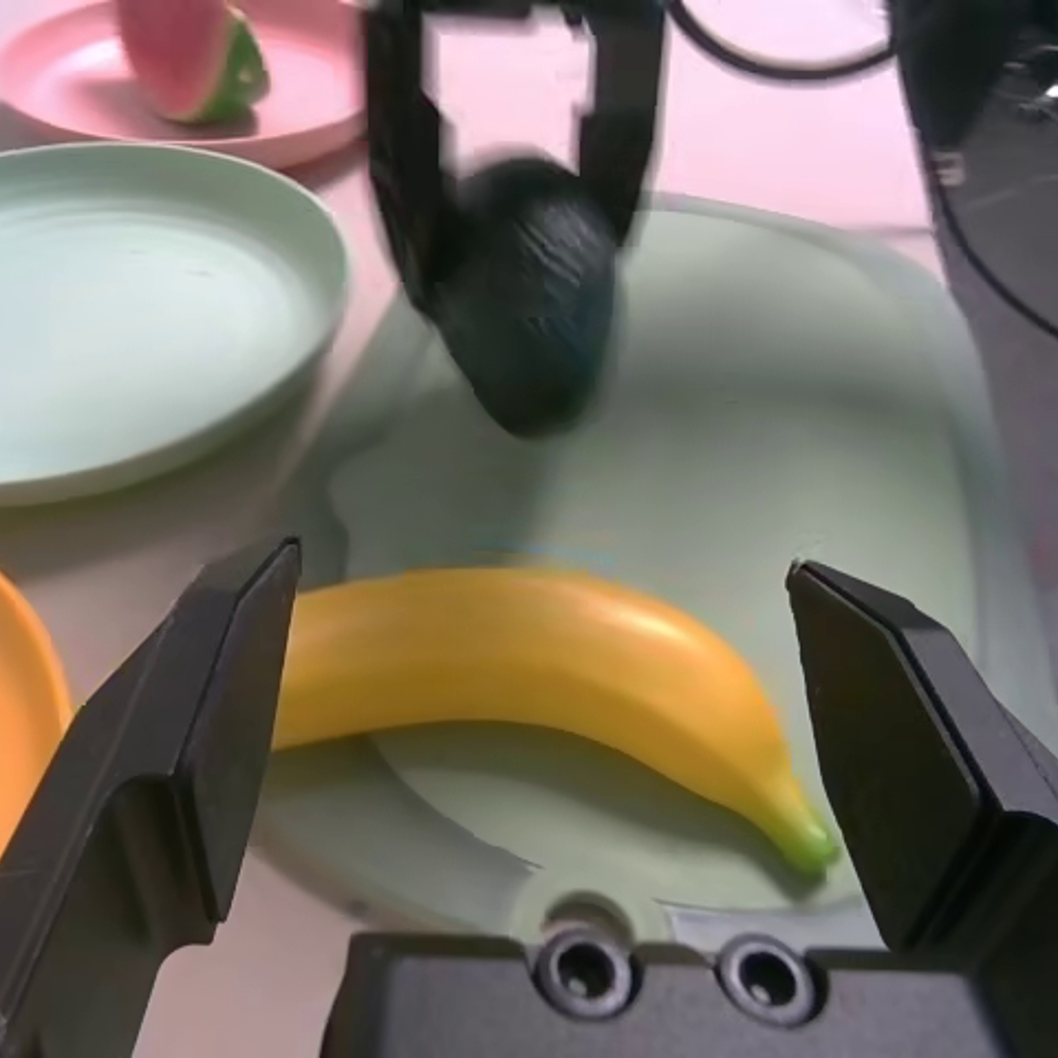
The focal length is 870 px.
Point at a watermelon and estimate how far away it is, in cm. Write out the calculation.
Position in the image: (192, 58)
Edge pixels: (128, 62), (265, 62)
Apparent size = 265 − 128 = 137 px
Physical size ≈ 5.8 cm
Distance = focal length × physical size / apparent size = 870 × 5.8 / 137 = 36.8 cm
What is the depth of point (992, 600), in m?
0.23
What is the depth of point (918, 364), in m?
0.30
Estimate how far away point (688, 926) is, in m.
0.17
